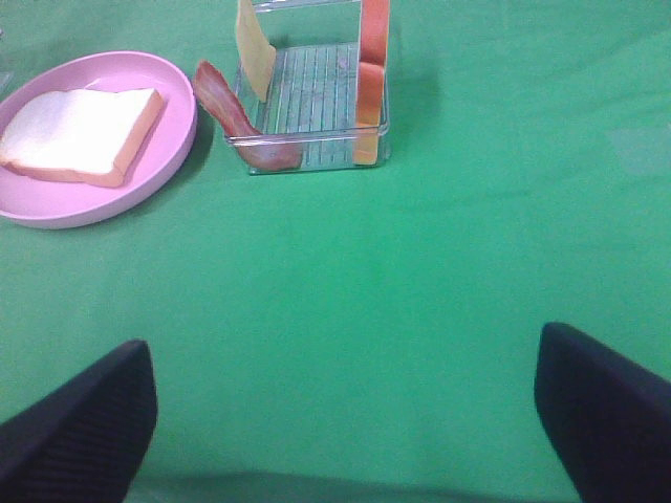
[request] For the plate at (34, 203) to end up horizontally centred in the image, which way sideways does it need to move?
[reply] right
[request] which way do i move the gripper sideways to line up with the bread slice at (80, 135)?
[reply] left
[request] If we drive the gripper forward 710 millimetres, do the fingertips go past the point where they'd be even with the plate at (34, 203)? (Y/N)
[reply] Y
